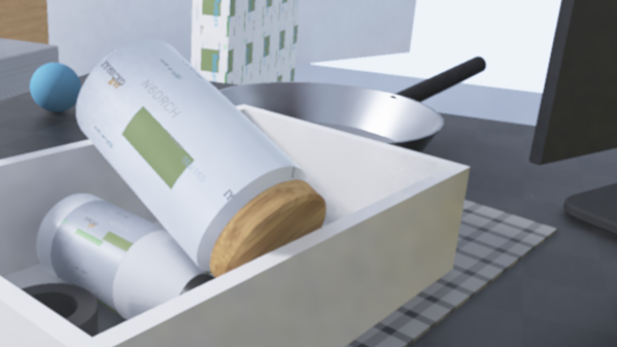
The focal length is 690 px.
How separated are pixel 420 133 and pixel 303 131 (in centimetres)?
22.7

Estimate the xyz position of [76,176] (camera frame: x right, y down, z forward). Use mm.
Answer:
(-151, 2, 437)

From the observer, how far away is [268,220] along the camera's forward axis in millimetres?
313

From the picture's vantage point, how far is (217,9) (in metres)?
2.040

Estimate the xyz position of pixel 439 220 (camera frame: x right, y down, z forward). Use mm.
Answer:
(82, 30, 440)

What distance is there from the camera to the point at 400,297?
42.3cm

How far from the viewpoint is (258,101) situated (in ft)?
2.545

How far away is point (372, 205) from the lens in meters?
0.380

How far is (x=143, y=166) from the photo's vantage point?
0.342 m

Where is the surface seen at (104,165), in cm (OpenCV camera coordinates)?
(-13.7, -0.6, 45.3)

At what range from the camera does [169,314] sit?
0.848 feet

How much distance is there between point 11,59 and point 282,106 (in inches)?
66.04

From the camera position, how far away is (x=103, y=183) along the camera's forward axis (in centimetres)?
45.6

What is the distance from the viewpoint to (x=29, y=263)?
0.425 metres
